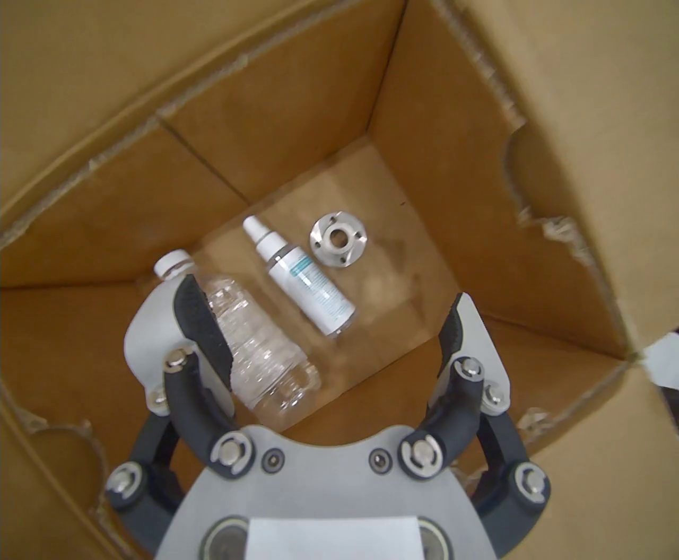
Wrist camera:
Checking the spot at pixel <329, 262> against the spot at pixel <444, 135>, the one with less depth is the spot at pixel <444, 135>.
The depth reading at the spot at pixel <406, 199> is 0.271 m.
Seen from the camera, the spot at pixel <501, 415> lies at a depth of 0.079 m.
